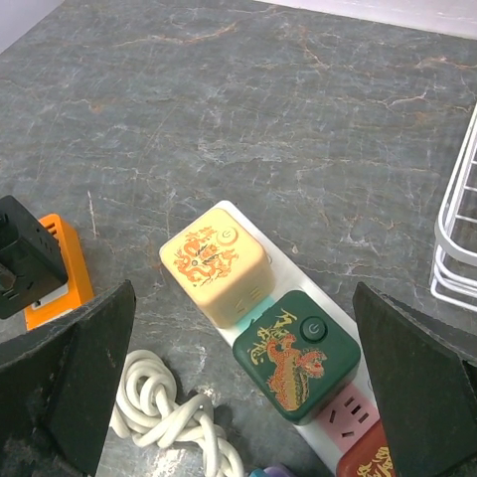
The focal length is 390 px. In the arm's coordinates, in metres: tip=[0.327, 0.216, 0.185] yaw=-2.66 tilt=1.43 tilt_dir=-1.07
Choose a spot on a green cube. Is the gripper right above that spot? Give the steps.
Green cube: pixel (296, 356)
Going straight down, the gripper lands at: (270, 353)
Error right in the picture ≈ 0.014 m
Error up in the picture ≈ -0.003 m
Picture right, in the arm's axes = (cos(yaw), sin(yaw)) = (cos(-2.66), sin(-2.66)) = (-0.886, -0.463)
Picture up, in the arm's axes = (-sin(yaw), cos(yaw)) = (0.463, -0.886)
Move = error right * picture right + error up * picture up = 0.014 * (-0.886, -0.463) + (-0.003) * (0.463, -0.886) = (-0.014, -0.004) m
Target = tip + move = (0.327, 0.216) + (-0.014, -0.004) = (0.313, 0.212) m
Length of the move = sqrt((-0.014)^2 + (-0.004)^2) = 0.015 m
Lined up (within 0.02 m)? 0.015 < 0.02, so yes
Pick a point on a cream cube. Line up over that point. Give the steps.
Cream cube: pixel (215, 263)
Going straight down, the gripper lands at: (270, 353)
Error right in the picture ≈ -0.034 m
Error up in the picture ≈ 0.058 m
Picture right, in the arm's axes = (cos(yaw), sin(yaw)) = (cos(-2.66), sin(-2.66)) = (-0.886, -0.463)
Picture up, in the arm's axes = (-sin(yaw), cos(yaw)) = (0.463, -0.886)
Move = error right * picture right + error up * picture up = -0.034 * (-0.886, -0.463) + 0.058 * (0.463, -0.886) = (0.057, -0.036) m
Target = tip + move = (0.327, 0.216) + (0.057, -0.036) = (0.384, 0.180) m
Length of the move = sqrt(0.057^2 + (-0.036)^2) = 0.067 m
Already lined up (within 0.02 m)? 0.067 >= 0.02, so no
